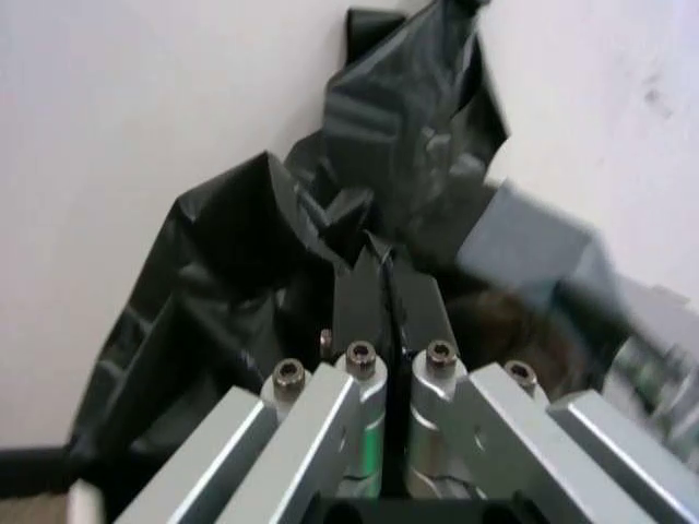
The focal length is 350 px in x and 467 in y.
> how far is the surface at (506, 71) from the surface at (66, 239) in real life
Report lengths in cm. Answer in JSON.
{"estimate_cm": 55.9}
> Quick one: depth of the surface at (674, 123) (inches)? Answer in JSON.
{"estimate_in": 29.4}
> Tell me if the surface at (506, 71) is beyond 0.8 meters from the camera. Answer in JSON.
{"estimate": false}
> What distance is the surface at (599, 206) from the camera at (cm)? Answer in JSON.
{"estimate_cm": 69.0}
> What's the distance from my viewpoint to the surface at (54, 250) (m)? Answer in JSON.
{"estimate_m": 0.327}
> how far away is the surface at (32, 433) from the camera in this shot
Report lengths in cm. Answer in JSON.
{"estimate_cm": 37.1}
